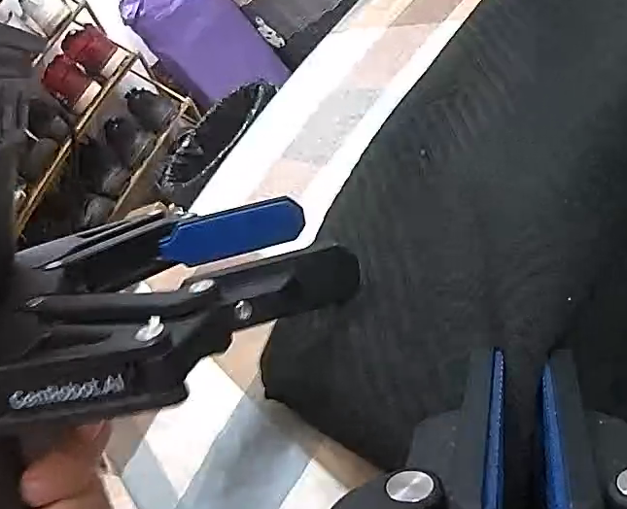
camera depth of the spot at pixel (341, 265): 20.8 centimetres.
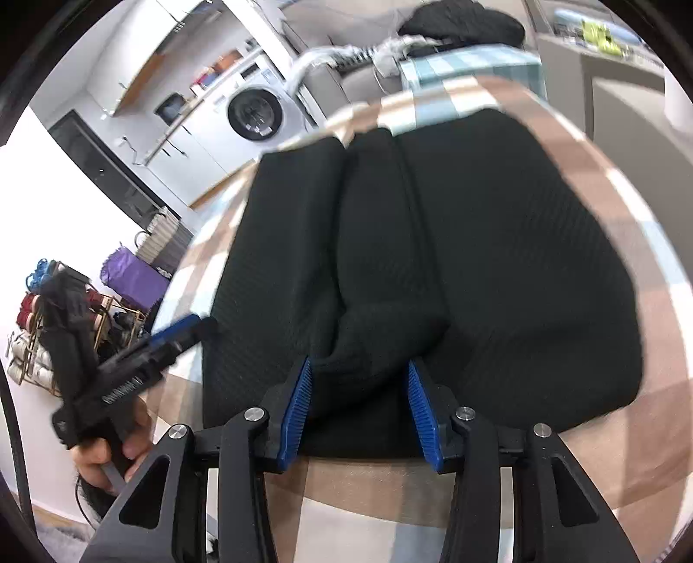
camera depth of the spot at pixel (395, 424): 14.2 centimetres.
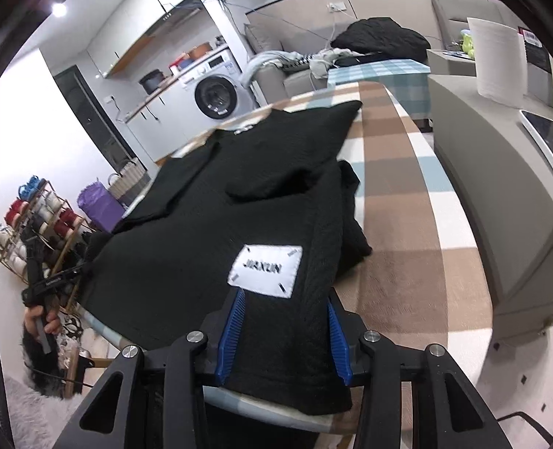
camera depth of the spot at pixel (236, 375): 13.3 centimetres.
